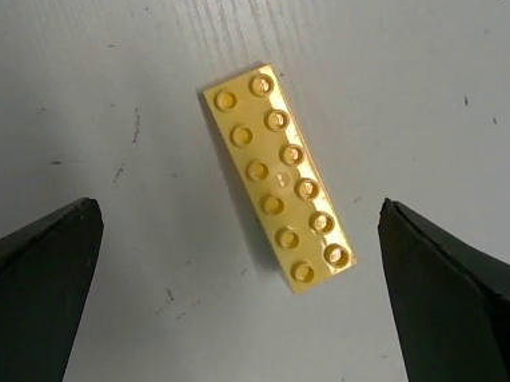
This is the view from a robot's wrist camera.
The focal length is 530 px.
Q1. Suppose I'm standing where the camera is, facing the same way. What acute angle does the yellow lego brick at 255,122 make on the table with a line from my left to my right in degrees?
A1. ~69 deg

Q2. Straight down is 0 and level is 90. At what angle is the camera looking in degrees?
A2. ~26 deg

